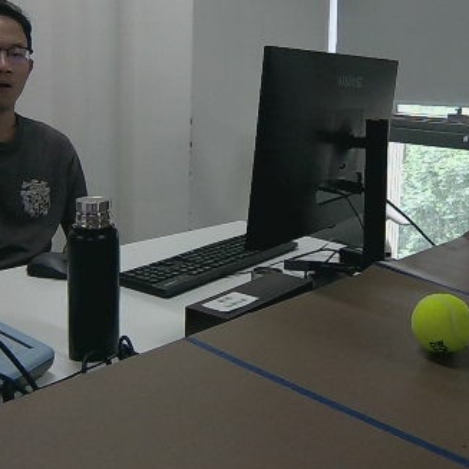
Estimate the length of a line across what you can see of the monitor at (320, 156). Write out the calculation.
Real span ≈ 31.5 cm
Edges: (313, 234), (331, 54)
Span in the image = √((331 - 313)² + (234 - 54)²) = 181 px
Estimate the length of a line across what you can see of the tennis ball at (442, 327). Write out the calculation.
Real span ≈ 6.3 cm
Edges: (442, 294), (442, 352)
Span in the image = 352 - 294 = 58 px
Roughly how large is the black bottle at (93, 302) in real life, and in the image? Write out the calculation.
Real span ≈ 22.8 cm
Edges: (93, 197), (93, 360)
Span in the image = 360 - 197 = 163 px
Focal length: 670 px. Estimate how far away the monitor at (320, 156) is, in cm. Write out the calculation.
Depth = focal length × real span / span in the image = 670 × 31.5 / 181 = 116.6 cm
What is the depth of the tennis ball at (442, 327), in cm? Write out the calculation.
Depth = focal length × real span / span in the image = 670 × 6.3 / 58 = 72.8 cm
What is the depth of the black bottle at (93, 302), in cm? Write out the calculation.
Depth = focal length × real span / span in the image = 670 × 22.8 / 163 = 93.7 cm
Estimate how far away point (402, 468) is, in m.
0.533
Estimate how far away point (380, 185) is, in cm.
118.2
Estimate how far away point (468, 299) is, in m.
0.940
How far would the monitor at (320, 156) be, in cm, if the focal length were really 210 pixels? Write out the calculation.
Depth = focal length × real span / span in the image = 210 × 31.5 / 181 = 36.5 cm
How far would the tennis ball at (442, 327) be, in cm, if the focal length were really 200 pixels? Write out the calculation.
Depth = focal length × real span / span in the image = 200 × 6.3 / 58 = 21.7 cm
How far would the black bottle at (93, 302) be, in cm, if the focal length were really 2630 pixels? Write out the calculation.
Depth = focal length × real span / span in the image = 2630 × 22.8 / 163 = 367.9 cm
